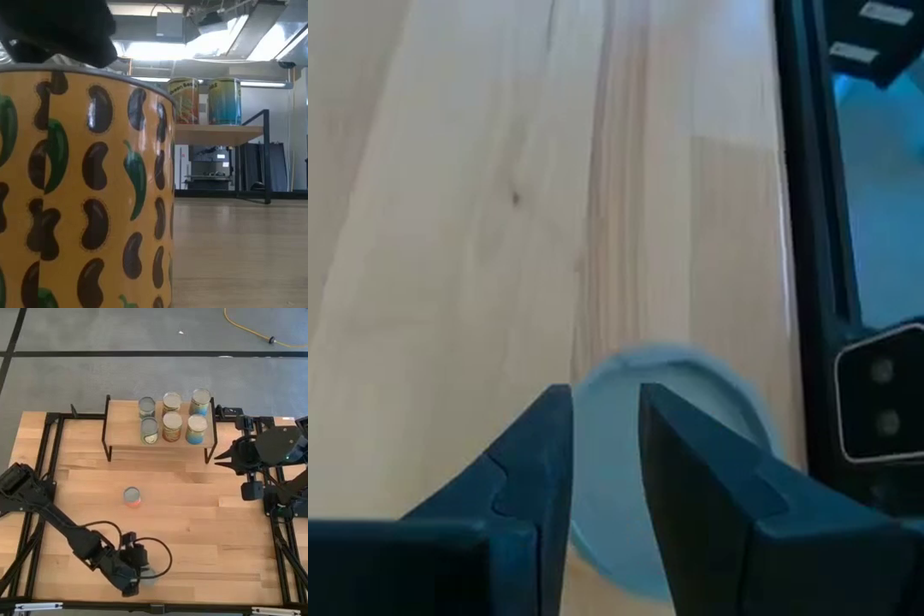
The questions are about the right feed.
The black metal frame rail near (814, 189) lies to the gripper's right.
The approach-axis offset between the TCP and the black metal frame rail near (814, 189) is 17.5 cm.
